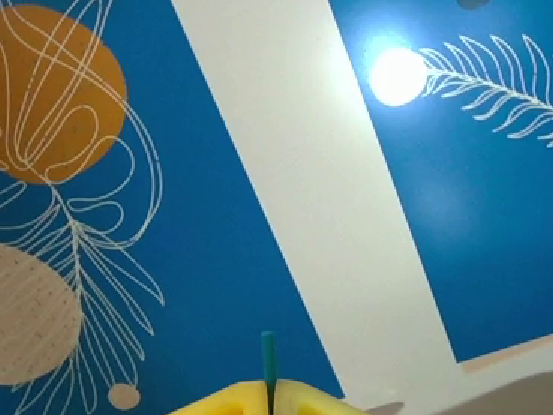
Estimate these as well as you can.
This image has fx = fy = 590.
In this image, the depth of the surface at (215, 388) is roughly 25.2 inches.
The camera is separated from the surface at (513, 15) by 19.6 inches.
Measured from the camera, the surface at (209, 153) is 21.5 inches away.
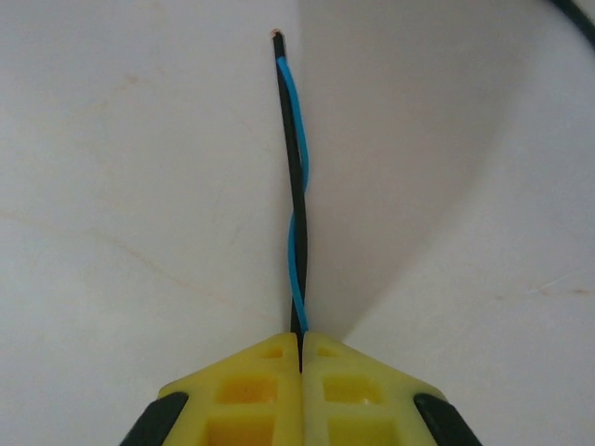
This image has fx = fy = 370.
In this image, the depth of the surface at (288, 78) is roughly 3.9 inches.
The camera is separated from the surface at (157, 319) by 3.8 inches.
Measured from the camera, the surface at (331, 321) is 3.8 inches away.
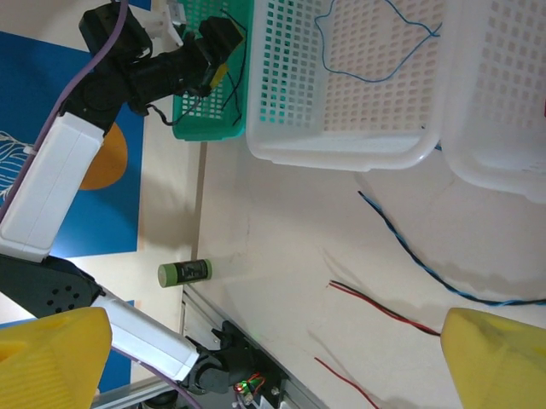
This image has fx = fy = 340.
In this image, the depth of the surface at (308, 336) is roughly 20.3 inches.
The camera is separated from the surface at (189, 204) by 33.1 inches.
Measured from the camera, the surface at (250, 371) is 23.2 inches away.
